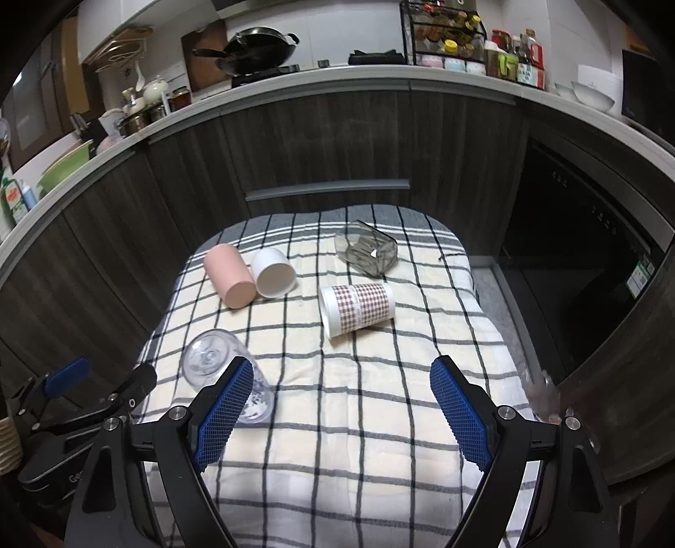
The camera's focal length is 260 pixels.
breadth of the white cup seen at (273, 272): 0.063 meters
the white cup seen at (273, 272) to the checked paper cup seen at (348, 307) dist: 0.143 meters
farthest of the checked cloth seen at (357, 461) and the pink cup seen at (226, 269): the pink cup
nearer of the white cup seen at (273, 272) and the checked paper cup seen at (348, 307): the checked paper cup
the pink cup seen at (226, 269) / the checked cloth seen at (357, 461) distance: 0.339 meters
